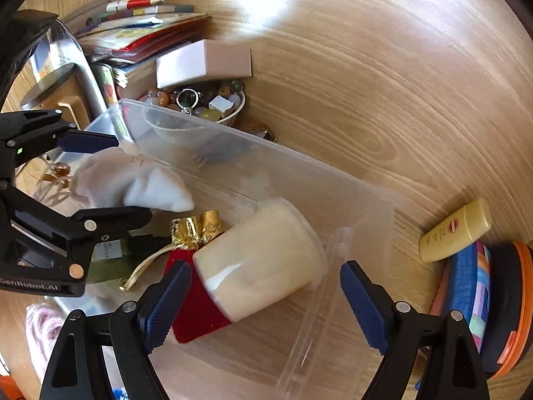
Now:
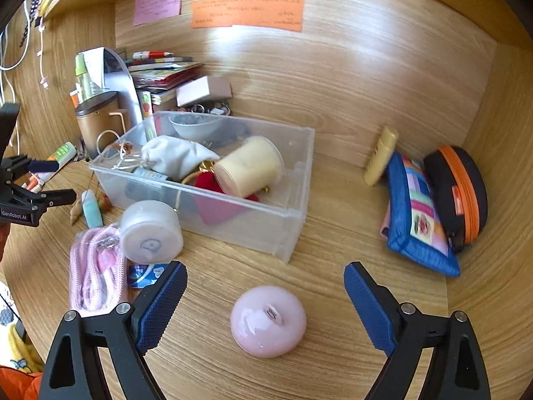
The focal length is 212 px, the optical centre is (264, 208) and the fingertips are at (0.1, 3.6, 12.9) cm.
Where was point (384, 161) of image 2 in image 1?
[459, 248]
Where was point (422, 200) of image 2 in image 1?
[478, 331]
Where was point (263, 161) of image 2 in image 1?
[283, 272]
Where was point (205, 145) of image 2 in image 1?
[191, 164]
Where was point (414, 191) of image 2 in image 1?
[476, 316]
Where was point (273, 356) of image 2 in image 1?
out of view
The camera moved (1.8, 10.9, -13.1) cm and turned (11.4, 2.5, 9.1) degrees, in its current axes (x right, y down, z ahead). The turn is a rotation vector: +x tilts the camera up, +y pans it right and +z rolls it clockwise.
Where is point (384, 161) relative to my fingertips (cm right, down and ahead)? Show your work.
Match in image 1: (459, 248)
Lens distortion: too large to triangulate
Depth: about 27.7 cm
Right of the camera: about 18.2 cm
Down from the camera: about -7.0 cm
Offset = (right, down, depth) - fingertips = (18.2, -7.0, 27.7) - (0.1, 3.6, 12.9) = (18.1, -10.6, 14.8) cm
Between the fingers? no
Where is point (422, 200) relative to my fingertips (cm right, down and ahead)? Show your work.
Match in image 1: (478, 331)
Lens distortion: too large to triangulate
Depth: about 20.9 cm
Right of the camera: about 19.6 cm
Down from the camera: about -1.0 cm
Offset = (right, down, depth) - fingertips = (19.6, -1.0, 20.9) - (0.1, 3.6, 12.9) = (19.5, -4.6, 8.0) cm
Between the fingers? no
